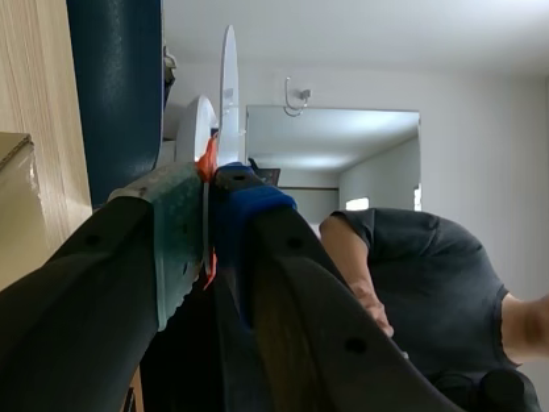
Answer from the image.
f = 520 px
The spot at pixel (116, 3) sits 20.4 inches from the camera.
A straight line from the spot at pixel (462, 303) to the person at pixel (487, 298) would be 2.2 inches long.
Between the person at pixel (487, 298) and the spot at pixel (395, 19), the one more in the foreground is the person at pixel (487, 298).
